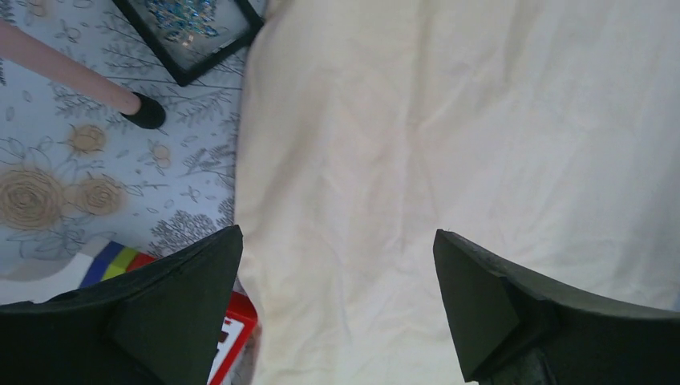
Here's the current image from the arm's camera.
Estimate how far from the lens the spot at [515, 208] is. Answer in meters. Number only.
0.325
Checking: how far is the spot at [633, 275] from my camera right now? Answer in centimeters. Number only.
39.2
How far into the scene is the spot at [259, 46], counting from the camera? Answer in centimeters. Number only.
23.0
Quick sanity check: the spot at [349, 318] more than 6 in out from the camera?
Yep
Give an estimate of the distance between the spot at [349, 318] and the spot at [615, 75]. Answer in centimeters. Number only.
33.7
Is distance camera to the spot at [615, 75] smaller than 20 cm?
Nope
